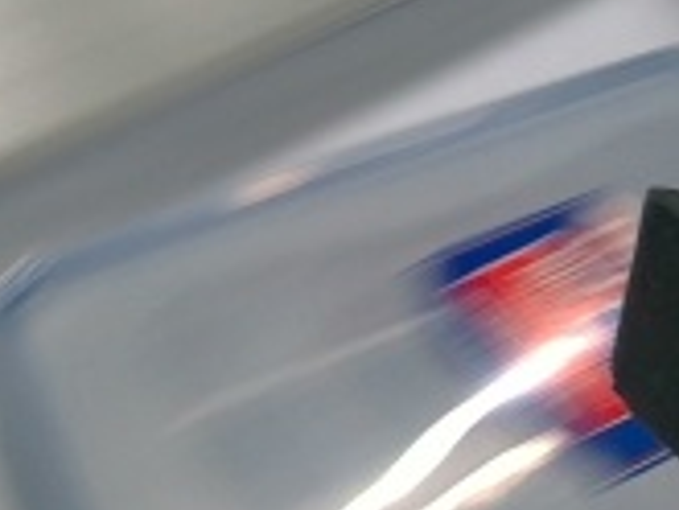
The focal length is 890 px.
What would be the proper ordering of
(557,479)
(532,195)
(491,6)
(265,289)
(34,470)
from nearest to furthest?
1. (34,470)
2. (557,479)
3. (265,289)
4. (532,195)
5. (491,6)

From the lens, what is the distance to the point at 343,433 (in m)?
0.210

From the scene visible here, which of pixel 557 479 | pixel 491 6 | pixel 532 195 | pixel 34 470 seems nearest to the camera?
pixel 34 470

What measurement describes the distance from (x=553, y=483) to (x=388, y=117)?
129mm

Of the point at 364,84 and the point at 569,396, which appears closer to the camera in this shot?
the point at 569,396

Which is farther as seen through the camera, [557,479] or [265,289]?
[265,289]

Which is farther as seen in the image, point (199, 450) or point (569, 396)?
point (569, 396)

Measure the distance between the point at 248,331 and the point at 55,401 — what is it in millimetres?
51

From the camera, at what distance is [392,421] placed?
21.5 centimetres

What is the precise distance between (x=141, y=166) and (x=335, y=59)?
8.4 centimetres

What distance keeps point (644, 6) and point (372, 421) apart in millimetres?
221

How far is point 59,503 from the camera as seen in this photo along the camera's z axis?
18.6cm

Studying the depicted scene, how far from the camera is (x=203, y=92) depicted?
28.6 cm

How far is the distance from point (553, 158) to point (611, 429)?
0.317 feet

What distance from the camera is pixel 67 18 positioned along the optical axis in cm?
28.1

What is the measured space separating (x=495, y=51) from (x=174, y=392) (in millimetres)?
180

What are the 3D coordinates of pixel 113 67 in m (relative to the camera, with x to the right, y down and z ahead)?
(-0.070, -0.058, 0.267)

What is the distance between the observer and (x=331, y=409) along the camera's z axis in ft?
0.702

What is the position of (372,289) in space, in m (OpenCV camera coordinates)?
(0.008, 0.009, 0.241)

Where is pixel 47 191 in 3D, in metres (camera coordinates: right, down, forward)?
(-0.084, -0.018, 0.247)

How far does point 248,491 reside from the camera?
196mm

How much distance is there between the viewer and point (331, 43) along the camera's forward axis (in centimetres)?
31.3

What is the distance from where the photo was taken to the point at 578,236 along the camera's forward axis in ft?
0.875
